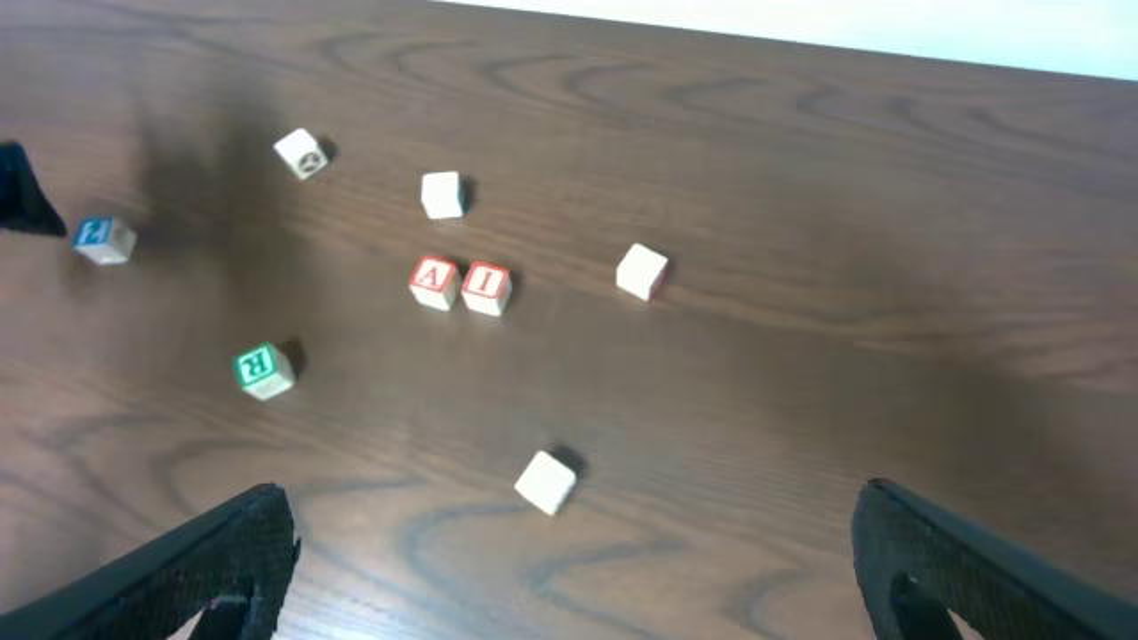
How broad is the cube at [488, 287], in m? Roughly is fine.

0.04 m

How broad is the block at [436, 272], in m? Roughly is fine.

0.04 m

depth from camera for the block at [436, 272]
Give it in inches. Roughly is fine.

19 in

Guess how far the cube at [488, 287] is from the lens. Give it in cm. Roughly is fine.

47 cm

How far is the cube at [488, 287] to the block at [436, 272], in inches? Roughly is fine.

2 in

